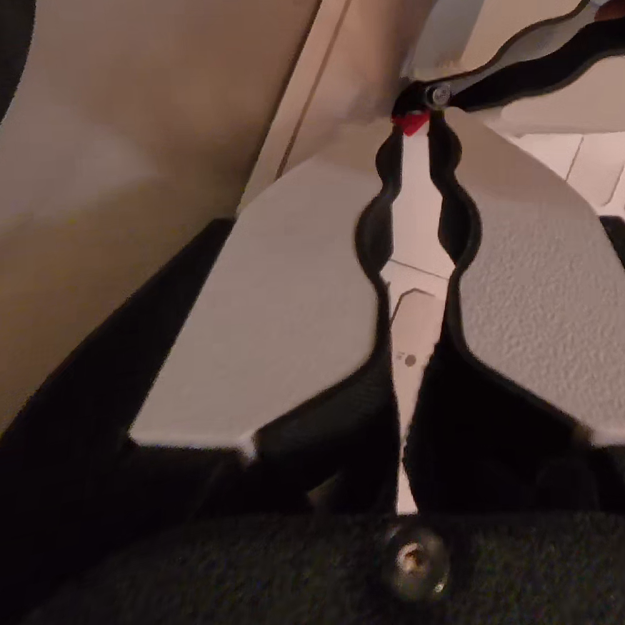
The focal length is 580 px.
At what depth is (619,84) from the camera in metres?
0.11

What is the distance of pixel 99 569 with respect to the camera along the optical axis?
2.41 inches

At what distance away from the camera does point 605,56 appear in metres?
0.10

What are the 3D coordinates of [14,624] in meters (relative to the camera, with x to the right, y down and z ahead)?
(-0.024, 0.025, 0.063)

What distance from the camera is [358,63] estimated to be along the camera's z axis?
0.462 ft

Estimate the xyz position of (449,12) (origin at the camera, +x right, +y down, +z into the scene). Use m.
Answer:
(0.029, -0.064, 0.110)

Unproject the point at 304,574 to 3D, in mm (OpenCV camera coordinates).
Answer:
(0, 21, 57)

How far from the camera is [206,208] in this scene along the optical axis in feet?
0.49

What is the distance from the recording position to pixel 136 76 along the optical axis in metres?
0.14

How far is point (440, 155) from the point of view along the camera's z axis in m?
0.12

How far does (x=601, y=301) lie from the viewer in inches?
2.97

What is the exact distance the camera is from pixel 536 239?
3.35 inches
